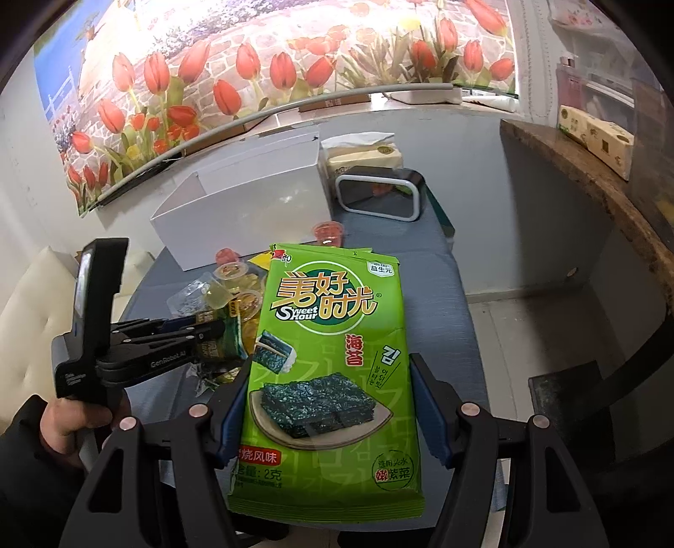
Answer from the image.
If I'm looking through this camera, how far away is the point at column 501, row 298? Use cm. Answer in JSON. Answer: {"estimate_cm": 89.9}
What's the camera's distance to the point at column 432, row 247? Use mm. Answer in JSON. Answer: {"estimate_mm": 330}
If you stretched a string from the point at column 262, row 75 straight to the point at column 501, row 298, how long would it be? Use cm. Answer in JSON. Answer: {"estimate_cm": 110.2}
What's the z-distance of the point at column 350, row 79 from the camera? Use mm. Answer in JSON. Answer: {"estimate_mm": 437}
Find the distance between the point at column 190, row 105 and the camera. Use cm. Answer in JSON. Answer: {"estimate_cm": 44.1}
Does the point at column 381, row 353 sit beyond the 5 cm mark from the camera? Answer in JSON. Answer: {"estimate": true}
